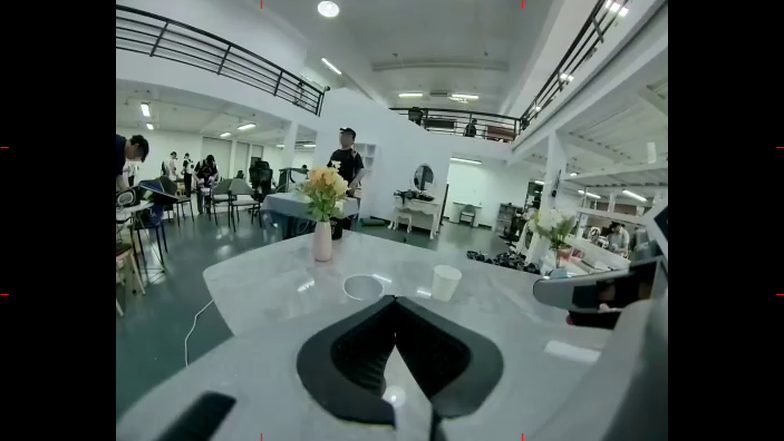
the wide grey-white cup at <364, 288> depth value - 0.3 m
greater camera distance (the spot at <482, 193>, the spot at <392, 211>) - the spot at <482, 193>
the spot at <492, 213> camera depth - 5.3 m
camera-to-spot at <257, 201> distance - 2.8 m
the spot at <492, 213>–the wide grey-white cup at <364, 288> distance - 6.1 m
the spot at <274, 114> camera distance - 3.2 m
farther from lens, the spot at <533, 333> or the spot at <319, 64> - the spot at <319, 64>
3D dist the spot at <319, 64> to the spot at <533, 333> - 7.2 m
